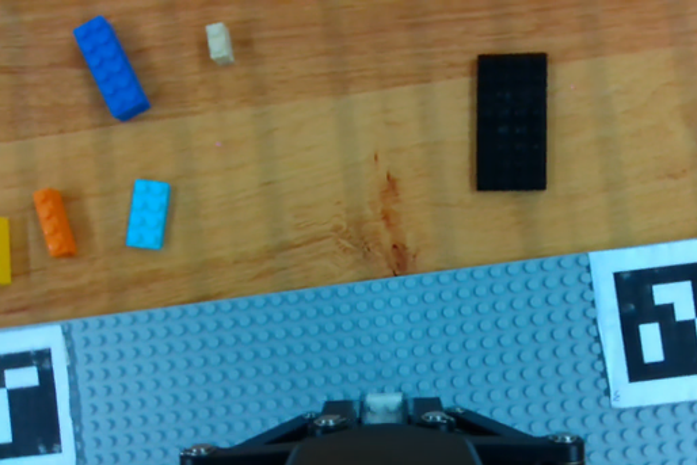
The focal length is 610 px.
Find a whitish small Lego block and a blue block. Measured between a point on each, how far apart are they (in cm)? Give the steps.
Whitish small Lego block: at (216, 29), depth: about 28.9 cm
Blue block: at (99, 45), depth: about 29.4 cm
Difference across the image: about 5.7 cm
Depth difference = 29.4 - 28.9 = 0.5 cm
Straight-line distance = sqrt(difference across the image^2 + depth difference^2) = sqrt(5.7^2 + 0.5^2) = 5.7 cm
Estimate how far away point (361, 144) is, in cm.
29.4
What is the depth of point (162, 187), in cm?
29.4
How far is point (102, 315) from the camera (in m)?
0.299
